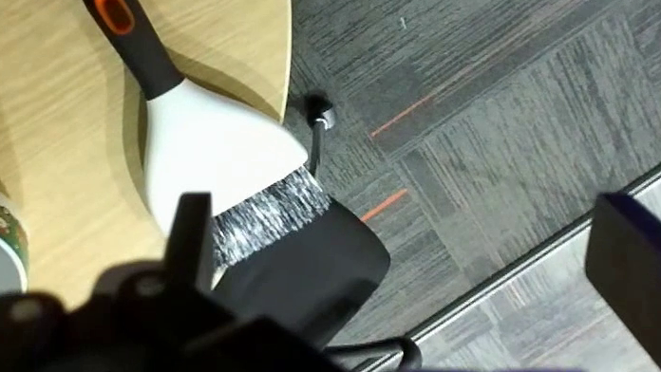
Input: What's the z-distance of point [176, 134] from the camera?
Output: Depth: 22.2 in.
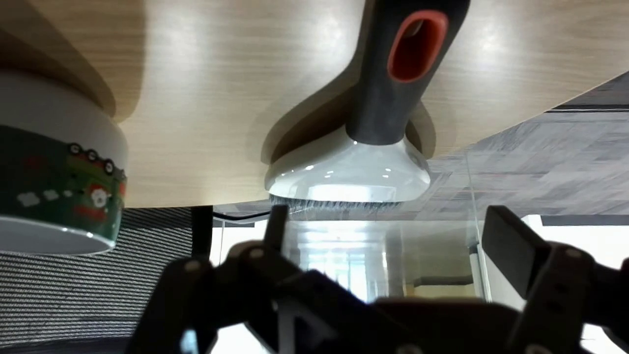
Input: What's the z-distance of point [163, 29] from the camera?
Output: Depth: 7.0 in.
